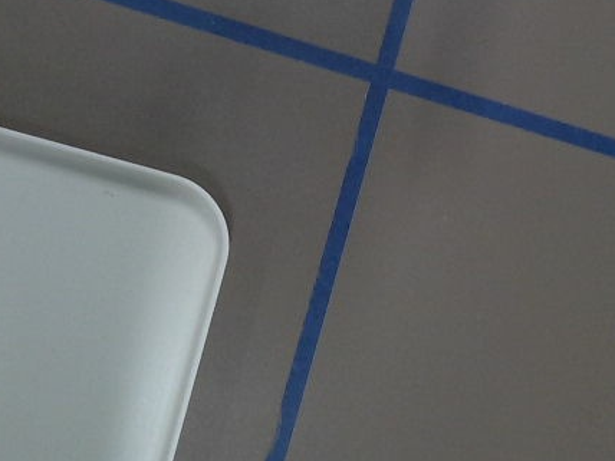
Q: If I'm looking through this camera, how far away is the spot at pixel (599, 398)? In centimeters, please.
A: Looks like 37.2cm.
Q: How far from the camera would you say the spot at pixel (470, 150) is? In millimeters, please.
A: The spot at pixel (470, 150) sits about 355mm away.
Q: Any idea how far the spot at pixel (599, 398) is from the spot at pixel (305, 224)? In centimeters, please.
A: Just about 18.9cm.
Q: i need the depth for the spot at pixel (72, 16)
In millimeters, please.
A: 324mm.
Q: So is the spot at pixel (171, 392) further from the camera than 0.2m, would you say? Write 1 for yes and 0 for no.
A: 1
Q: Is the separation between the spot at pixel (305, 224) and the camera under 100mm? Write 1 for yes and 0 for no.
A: 0
